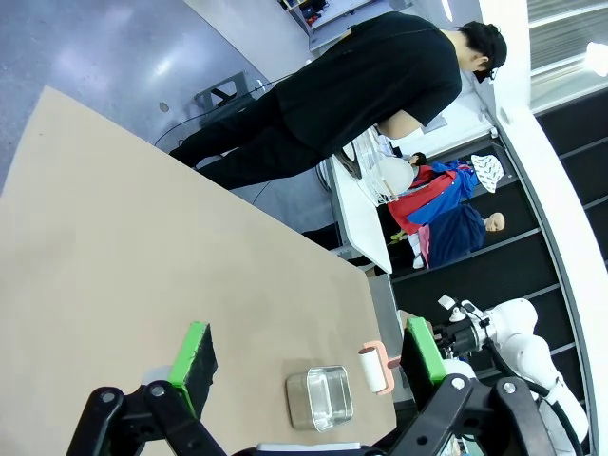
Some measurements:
From the point at (528, 329) to the table at (142, 275) it is 31.6 inches.
The camera is separated from the table at (142, 275) by 16.8 inches.
The estimated distance from the point at (563, 261) to the point at (201, 31) is 181.5 inches.
Comparing how far the point at (105, 221) and the point at (344, 190) are from the camera, the farther is the point at (344, 190).
From the viewpoint of this photo, the point at (563, 261) is 129.0 inches away.
The distance of the point at (105, 221) from the point at (55, 426) is about 10.2 inches.
Of the point at (55, 426) and the point at (177, 102), the camera is closer to the point at (55, 426).
Looking through the camera, the point at (201, 31) is about 104.8 inches away.
